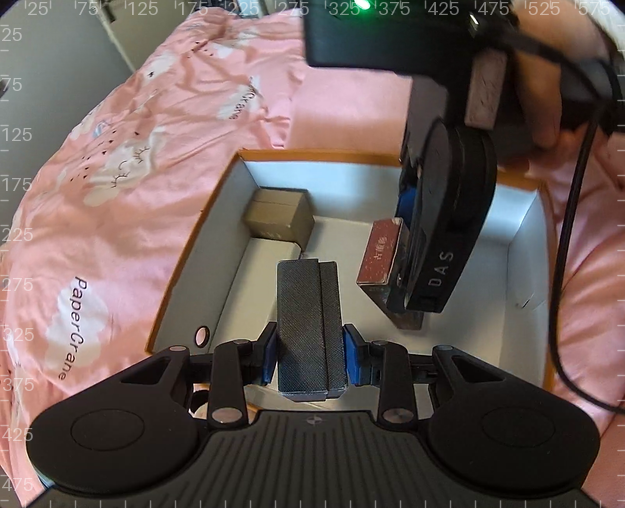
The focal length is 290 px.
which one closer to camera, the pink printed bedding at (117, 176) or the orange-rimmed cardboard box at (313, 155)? That's the orange-rimmed cardboard box.
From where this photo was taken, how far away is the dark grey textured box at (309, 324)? I'd say 13.6 centimetres.
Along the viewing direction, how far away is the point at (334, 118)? It's roughly 30.7 centimetres from the lens.
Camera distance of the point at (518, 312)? Around 21.4 centimetres.
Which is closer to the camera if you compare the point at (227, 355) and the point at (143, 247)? The closer one is the point at (227, 355).
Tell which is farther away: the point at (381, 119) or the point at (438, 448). The point at (381, 119) is farther.
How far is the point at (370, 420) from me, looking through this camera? The point at (370, 420) sits about 6.0 centimetres away.
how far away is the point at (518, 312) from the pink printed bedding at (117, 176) Looks like 66.5 centimetres.
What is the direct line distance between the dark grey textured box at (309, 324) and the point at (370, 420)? Roughly 7.8 centimetres in a straight line.
